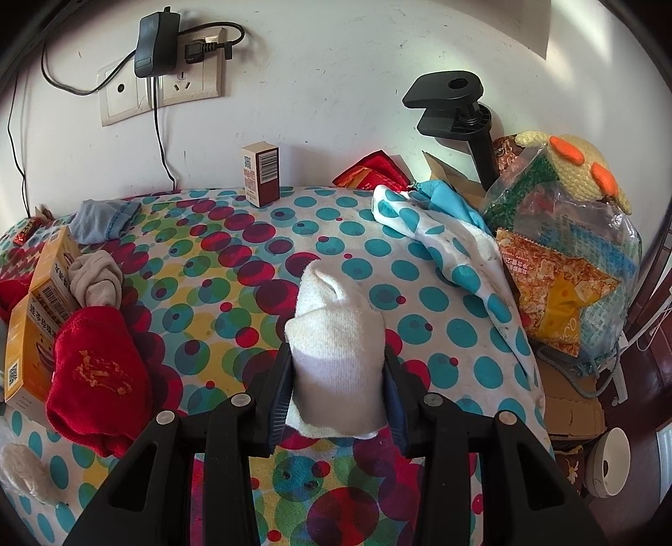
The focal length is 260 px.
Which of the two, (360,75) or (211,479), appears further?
(360,75)

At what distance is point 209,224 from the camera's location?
0.744 ft

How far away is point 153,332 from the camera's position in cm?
14.1

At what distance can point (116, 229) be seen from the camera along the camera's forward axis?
19.5 cm

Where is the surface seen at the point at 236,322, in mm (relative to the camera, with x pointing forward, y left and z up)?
(156, 64, -24)

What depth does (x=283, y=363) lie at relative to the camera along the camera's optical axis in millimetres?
97

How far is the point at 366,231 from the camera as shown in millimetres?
238

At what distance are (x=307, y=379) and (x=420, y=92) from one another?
255 mm

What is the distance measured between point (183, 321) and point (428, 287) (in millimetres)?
181

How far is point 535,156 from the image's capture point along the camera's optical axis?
0.187 m

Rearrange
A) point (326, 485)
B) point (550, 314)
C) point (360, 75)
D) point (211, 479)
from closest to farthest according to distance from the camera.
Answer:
1. point (211, 479)
2. point (326, 485)
3. point (550, 314)
4. point (360, 75)

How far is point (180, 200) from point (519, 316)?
0.364 metres

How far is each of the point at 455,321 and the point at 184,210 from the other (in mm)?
286

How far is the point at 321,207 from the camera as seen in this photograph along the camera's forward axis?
26.3 cm

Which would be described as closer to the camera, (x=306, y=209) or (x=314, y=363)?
(x=314, y=363)

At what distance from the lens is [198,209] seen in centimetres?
24.4

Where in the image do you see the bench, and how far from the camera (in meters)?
(235, 294), 0.171 meters

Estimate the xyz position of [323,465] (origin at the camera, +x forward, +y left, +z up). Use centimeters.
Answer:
(10.2, 0.6, -8.7)
